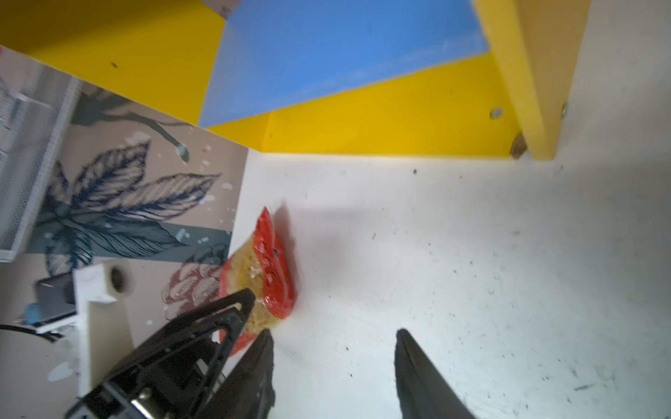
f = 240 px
Query: I need the actual distance from the spot at pixel 232,248 to the spot at pixel 580,272, not the on-screen one.
Result: 586mm.
Query: Depth of the spot at pixel 580,272 from the viewer?
Result: 158mm.
Query: Compute the depth of the spot at pixel 230,161 in camera coordinates.
Result: 654mm.
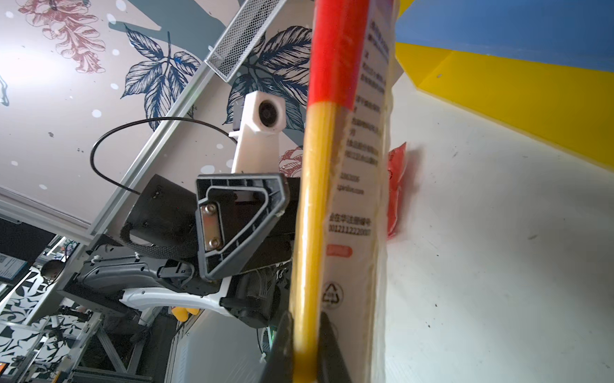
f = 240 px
Query: I need the actual distance from the spot at pixel 484,271 to the spot at pixel 513,13, not the on-screen one.
Result: 267mm.
Query: Depth of the spot at pixel 188,296 from the viewer?
Result: 337mm.
Query: Compute the depth of the spot at pixel 323,280 in camera coordinates.
Result: 72mm.
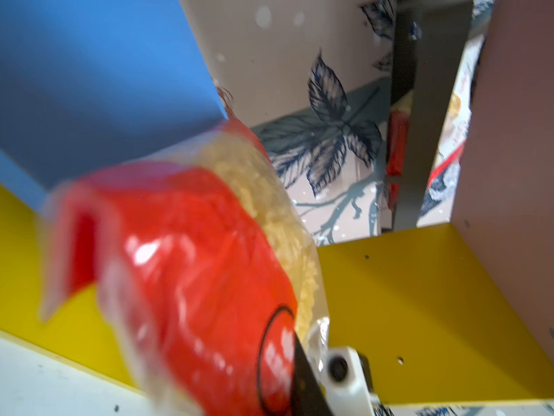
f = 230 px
Query: I need the actual distance from the spot at pixel 101,324 to the spot at pixel 346,118, not the on-screen one.
Result: 472mm.
Query: Depth of the spot at pixel 346,118 from the viewer?
Result: 463mm.
Query: Compute the depth of the spot at pixel 334,87 in camera coordinates.
Result: 414mm.
